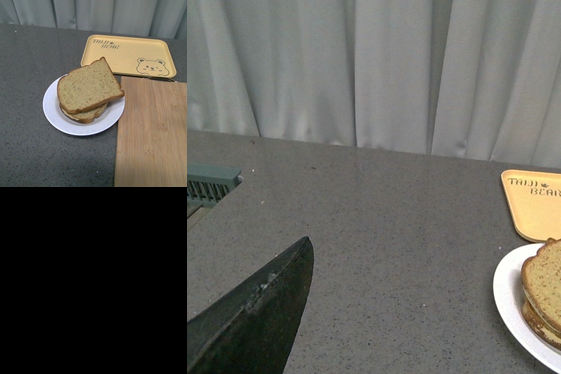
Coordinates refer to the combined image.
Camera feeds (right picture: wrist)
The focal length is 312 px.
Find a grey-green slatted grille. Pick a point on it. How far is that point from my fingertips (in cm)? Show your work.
Where the fingertips would meet: pixel (444, 248), depth ≈ 10.2 cm
Grey-green slatted grille: pixel (199, 183), depth ≈ 64.5 cm
Forward = object depth - fingertip depth = 64.5 - 10.2 = 54.3 cm
Right of the fingertips ≈ -45.7 cm
Down from the fingertips ≈ -3.6 cm
Distance = √(forward² + right² + down²) = √(54.3² + (-45.7)² + (-3.6)²) = 71.1 cm
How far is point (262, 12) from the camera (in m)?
0.631
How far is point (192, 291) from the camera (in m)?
0.399
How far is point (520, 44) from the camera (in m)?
0.590
